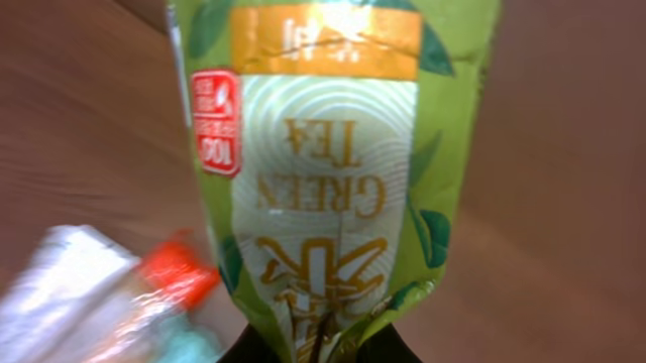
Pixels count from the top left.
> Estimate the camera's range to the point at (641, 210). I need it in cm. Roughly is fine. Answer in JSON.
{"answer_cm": 36}
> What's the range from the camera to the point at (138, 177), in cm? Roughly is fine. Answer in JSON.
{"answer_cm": 43}
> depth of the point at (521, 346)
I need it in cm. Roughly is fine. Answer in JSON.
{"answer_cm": 43}
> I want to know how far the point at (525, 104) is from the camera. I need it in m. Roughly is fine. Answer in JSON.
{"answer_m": 0.33}
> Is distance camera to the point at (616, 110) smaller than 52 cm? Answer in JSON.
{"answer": true}
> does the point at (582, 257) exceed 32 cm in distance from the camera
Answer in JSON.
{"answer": true}
